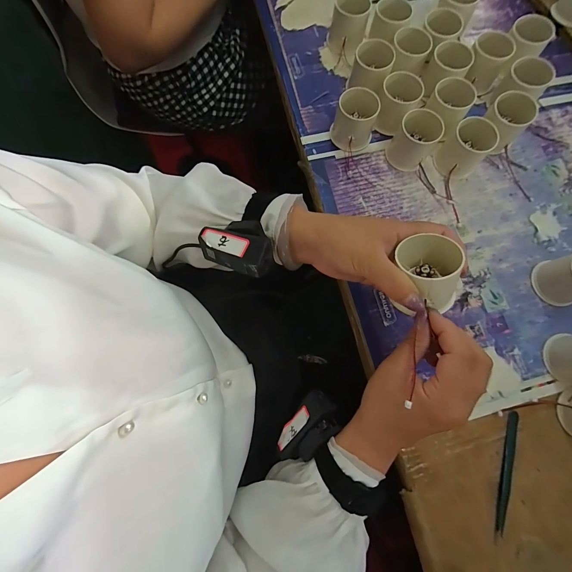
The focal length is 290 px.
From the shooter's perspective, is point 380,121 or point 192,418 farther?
point 380,121

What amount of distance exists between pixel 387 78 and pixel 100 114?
65.9 cm

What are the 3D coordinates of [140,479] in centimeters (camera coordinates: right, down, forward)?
(-9.8, 13.0, 19.3)

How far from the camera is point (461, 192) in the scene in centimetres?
38.2

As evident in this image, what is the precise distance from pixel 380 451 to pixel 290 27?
23.01 inches

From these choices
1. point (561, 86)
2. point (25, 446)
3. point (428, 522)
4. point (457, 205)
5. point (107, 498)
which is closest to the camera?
point (25, 446)

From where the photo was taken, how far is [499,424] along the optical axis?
0.312 metres

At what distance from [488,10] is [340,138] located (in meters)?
0.363

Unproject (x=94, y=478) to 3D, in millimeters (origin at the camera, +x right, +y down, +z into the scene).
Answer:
(-115, 115, 173)

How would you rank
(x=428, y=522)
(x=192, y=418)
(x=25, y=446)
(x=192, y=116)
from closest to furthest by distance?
(x=25, y=446), (x=192, y=418), (x=428, y=522), (x=192, y=116)

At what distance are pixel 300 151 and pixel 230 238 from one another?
0.215 m

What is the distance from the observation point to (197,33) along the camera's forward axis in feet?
1.647

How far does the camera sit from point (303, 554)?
9.51 inches

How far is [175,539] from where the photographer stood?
190 millimetres

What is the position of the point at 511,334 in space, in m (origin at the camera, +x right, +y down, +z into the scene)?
(0.265, 0.057, 0.337)

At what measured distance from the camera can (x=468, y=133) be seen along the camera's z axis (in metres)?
0.367

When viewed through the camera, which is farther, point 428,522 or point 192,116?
point 192,116

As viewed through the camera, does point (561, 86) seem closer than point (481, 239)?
No

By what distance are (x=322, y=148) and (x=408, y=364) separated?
0.996ft

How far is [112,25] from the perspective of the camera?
39.4 centimetres

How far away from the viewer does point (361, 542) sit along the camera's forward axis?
0.250 meters

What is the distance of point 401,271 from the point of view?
22.7 centimetres

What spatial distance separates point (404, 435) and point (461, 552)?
17.5 centimetres
